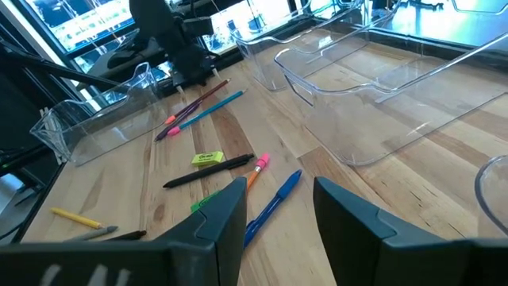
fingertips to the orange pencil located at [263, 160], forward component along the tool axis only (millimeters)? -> ~223mm
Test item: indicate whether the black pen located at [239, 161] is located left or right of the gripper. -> Left
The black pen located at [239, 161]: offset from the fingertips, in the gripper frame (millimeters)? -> Left: 39mm; down: 97mm; forward: 238mm
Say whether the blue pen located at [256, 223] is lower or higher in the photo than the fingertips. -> Lower
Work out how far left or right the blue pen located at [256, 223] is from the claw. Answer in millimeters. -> Left: 13mm
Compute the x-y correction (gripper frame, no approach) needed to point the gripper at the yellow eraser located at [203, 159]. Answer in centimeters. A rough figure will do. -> Left: 10cm; down: 11cm
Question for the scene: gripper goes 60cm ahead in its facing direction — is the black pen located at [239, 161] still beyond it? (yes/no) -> No
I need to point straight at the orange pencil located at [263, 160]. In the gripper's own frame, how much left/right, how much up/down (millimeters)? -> Left: 4mm; down: 88mm
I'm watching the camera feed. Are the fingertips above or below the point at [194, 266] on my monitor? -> Above
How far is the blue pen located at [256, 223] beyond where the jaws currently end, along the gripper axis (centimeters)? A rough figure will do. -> ~13cm
